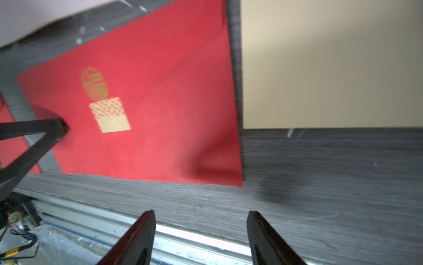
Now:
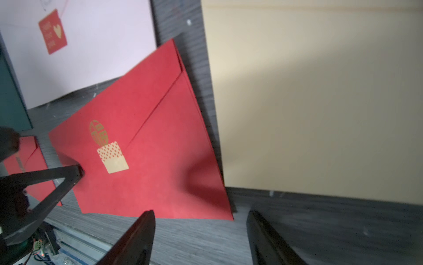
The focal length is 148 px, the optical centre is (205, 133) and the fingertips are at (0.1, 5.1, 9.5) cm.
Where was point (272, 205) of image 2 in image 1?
[288, 147]
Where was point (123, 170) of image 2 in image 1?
[123, 131]
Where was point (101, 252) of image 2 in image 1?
[93, 218]
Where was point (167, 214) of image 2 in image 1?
[171, 178]
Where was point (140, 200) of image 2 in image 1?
[141, 164]
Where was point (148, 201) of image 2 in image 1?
[151, 165]
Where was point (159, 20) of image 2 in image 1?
out of view
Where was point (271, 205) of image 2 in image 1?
[287, 147]
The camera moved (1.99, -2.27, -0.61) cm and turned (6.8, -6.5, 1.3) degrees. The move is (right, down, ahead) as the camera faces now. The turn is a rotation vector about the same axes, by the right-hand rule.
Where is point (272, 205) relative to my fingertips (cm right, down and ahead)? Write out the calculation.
Same point in image 1: (288, 147)
Lens distortion: small
Corrected for the turn = (288, 147) rotated by (-6.8, 6.5, -1.3) degrees = (314, 165)
Disparity in x = 314 - 272 = 42 px
Pixels from centre = 314 - 205 = 109 px
Depth = (focal length * move right - pixels from centre * move ahead) / disparity = (148 * 1.99 - 109 * (-0.61)) / 42 = (294.52 - (-66.49)) / 42 = 361.01 / 42 = 8.6 cm
Right of the camera ~ 3.9 cm
Down from the camera ~ 3.9 cm
Offset = (right, down, depth) - fingertips = (3.9, 3.9, 8.6) - (0.1, 5.1, 9.5) = (3.8, -1.2, -0.9) cm
Is that point where the fingertips would close? maybe
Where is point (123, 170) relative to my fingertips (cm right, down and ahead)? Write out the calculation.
Same point in image 1: (123, 131)
Lens distortion: small, but non-square pixels can throw off triangulation
Depth by eye ~ 13.8 cm
Right of the camera ~ -7.6 cm
Down from the camera ~ 3.2 cm
Offset = (right, down, depth) - fingertips = (-7.6, 3.2, 13.8) - (0.1, 5.1, 9.5) = (-7.7, -1.9, 4.3) cm
Is that point where the fingertips would close? no
